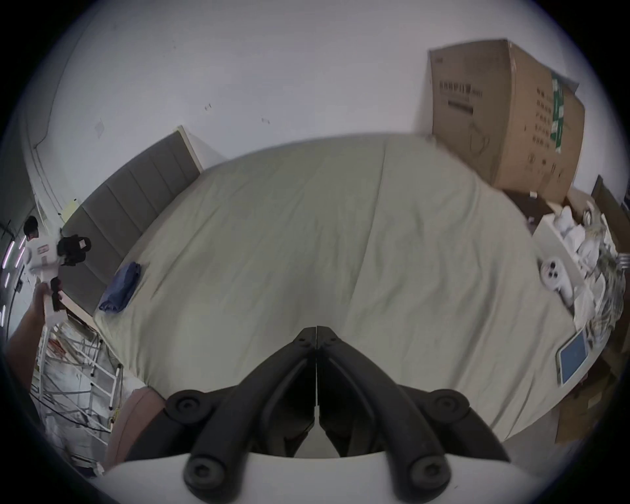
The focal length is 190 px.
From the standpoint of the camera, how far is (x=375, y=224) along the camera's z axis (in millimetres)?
370

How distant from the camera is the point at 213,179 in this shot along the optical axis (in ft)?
2.73

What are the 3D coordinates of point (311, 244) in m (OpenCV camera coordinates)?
(-0.007, -0.015, 0.370)

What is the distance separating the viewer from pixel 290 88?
0.72 m

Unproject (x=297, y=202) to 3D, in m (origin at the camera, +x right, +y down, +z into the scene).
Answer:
(-0.047, -0.132, 0.483)

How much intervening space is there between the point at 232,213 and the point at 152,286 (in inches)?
13.14

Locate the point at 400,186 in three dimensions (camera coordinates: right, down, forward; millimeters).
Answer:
(231, -177, 452)

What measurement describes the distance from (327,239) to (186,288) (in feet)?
1.12

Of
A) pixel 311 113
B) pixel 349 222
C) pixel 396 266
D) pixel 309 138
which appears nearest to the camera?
pixel 396 266

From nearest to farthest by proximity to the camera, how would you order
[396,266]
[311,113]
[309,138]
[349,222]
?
[396,266] → [349,222] → [311,113] → [309,138]

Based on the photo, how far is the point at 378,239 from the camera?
344 millimetres

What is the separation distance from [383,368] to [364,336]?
5.3 cm

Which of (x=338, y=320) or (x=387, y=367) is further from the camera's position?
(x=338, y=320)

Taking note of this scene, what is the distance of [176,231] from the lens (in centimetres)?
56.0

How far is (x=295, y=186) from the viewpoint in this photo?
550 mm

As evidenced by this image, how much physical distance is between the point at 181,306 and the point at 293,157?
0.70 metres

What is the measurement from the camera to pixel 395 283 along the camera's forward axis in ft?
0.92

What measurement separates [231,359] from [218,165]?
1.20 m

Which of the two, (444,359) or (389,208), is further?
(389,208)

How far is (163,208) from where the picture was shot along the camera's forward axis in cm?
81.6

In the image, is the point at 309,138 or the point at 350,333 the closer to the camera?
the point at 350,333

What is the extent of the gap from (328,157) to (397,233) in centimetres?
46.9

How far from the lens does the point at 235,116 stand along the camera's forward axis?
84.6cm
